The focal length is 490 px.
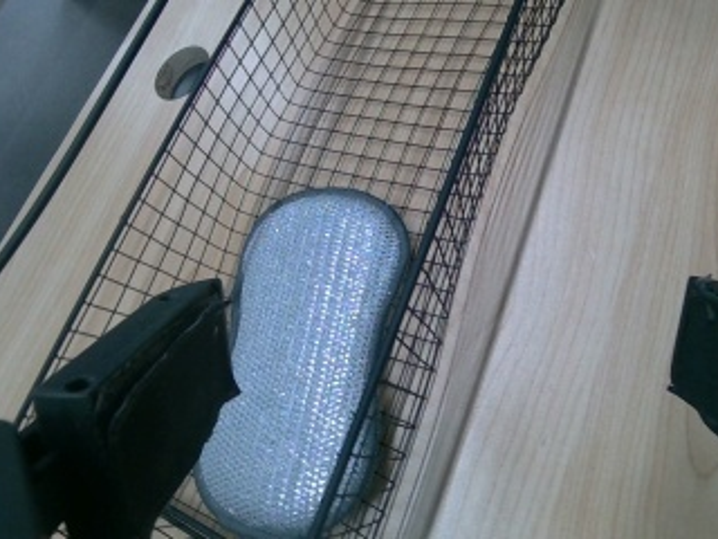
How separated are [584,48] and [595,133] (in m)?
0.056

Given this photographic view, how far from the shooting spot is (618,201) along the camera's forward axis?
0.227 m

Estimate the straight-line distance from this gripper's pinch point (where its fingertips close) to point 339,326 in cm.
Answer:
13.0

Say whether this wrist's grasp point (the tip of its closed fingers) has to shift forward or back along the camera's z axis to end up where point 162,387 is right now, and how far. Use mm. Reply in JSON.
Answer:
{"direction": "back", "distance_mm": 41}

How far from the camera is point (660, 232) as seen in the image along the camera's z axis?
21.5cm

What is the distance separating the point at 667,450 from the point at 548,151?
0.151 meters

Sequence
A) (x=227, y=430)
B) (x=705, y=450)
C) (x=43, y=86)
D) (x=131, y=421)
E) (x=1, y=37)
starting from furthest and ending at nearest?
1. (x=1, y=37)
2. (x=43, y=86)
3. (x=227, y=430)
4. (x=705, y=450)
5. (x=131, y=421)

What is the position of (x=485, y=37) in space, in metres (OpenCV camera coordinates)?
(0.078, -0.142, 0.292)

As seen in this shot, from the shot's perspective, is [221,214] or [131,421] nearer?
[131,421]

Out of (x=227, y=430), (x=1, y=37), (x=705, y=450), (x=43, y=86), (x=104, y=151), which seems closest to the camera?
(x=705, y=450)

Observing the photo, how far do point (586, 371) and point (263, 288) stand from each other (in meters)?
0.163

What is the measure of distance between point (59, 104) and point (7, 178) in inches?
9.77

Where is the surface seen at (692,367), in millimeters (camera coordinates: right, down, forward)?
(60, 18, 82)

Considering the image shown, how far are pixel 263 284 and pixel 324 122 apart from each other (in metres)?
0.120

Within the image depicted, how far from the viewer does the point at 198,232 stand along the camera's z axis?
1.057ft

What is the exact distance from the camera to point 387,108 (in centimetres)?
30.2

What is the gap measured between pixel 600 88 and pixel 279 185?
195 millimetres

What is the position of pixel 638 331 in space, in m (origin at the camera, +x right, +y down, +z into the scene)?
(0.123, 0.027, 0.205)

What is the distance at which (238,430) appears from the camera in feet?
0.768

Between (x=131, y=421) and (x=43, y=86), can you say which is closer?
(x=131, y=421)

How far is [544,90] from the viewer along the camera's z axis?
260 mm

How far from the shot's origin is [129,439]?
64 millimetres

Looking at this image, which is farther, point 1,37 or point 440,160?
point 1,37

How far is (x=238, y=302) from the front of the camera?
268mm

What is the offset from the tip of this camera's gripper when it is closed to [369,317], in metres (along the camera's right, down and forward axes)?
(-0.013, 0.016, 0.124)

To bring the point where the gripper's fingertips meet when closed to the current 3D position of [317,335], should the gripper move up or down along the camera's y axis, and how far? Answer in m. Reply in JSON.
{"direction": "down", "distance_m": 0.025}

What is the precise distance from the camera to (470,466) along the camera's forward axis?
0.213 m
